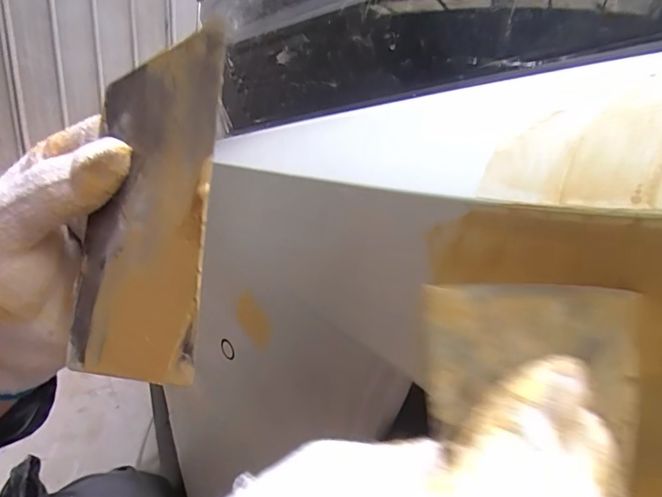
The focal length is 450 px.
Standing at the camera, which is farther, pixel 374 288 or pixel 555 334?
pixel 374 288

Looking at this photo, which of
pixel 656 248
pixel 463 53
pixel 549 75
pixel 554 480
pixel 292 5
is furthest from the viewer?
pixel 292 5

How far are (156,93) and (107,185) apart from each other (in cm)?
4.5

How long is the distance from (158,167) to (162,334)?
70mm

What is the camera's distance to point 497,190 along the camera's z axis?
16.5 centimetres

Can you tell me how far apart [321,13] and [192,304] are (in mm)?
238

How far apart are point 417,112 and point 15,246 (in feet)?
0.67

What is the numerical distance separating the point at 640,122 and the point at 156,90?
0.19 metres

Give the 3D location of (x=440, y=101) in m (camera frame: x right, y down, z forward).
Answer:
(0.056, -0.076, 0.231)

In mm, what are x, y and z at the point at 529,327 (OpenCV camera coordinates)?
(60, 24, 135)

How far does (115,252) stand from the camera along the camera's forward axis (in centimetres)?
18.6

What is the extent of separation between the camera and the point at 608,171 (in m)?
0.15

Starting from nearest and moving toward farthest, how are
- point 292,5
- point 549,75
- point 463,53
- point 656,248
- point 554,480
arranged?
point 554,480
point 656,248
point 549,75
point 463,53
point 292,5

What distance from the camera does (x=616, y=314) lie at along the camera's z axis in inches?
5.49

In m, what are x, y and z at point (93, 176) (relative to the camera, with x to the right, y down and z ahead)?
(-0.095, -0.029, 0.181)

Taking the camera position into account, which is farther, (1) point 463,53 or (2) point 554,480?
(1) point 463,53

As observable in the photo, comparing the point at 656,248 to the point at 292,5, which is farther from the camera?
the point at 292,5

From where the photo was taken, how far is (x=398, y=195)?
194 mm

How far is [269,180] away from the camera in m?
0.28

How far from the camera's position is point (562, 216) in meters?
0.15

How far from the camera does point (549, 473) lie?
0.373 feet

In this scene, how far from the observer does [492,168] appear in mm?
171

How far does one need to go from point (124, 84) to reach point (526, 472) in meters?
0.22
